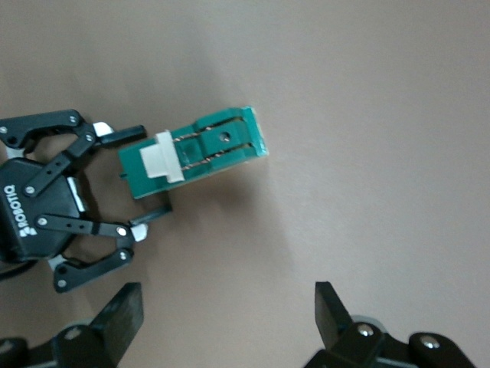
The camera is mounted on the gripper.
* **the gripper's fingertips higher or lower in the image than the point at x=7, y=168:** lower
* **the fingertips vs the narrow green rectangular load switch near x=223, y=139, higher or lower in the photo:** lower
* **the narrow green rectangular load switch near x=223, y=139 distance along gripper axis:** 8cm
